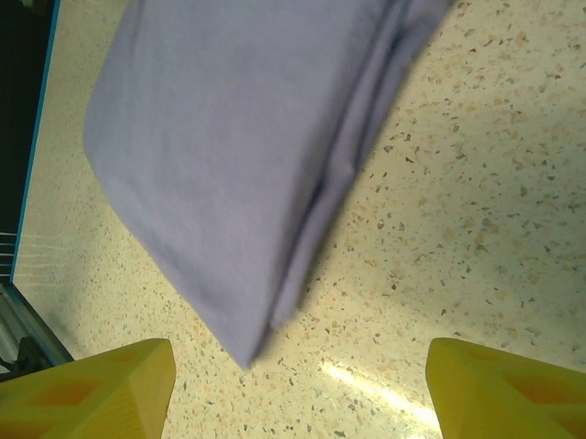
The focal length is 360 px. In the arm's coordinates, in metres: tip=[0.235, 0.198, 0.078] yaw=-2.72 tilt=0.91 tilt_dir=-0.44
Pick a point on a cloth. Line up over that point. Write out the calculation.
Cloth: at (236, 112)
Spot straight below the gripper: (409, 331)
Gap right in the image ≈ -0.091 m
Gap up in the image ≈ 0.122 m
Image right, in the arm's axes = (cos(yaw), sin(yaw)) = (cos(-2.72), sin(-2.72)) = (-0.912, -0.409)
Image up, in the arm's axes = (-sin(yaw), cos(yaw)) = (0.409, -0.912)
Move = gap right × image right + gap up × image up = -0.091 × (-0.912, -0.409) + 0.122 × (0.409, -0.912) = (0.133, -0.074) m
New position = tip + move = (0.235, 0.198) + (0.133, -0.074) = (0.368, 0.124) m
Distance to move = √(0.133² + (-0.074)²) = 0.152 m
Lined up before the move (within 0.02 m)? 0.152 ≥ 0.02, so no
